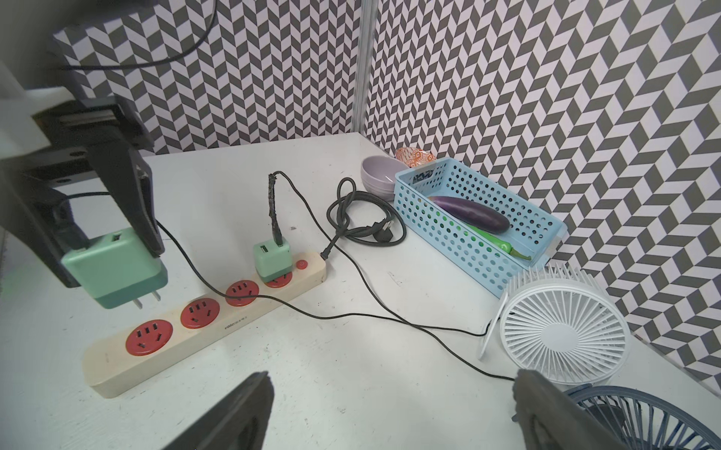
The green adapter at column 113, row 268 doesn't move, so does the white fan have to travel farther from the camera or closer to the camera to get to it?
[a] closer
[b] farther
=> a
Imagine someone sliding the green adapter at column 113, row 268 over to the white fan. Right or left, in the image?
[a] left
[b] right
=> b
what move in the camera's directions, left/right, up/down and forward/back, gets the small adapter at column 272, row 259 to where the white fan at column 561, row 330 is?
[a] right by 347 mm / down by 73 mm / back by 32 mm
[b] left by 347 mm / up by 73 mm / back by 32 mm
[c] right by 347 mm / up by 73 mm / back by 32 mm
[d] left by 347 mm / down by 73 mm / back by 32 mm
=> a
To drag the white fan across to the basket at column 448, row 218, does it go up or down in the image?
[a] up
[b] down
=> a
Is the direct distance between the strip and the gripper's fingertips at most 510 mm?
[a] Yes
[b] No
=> a
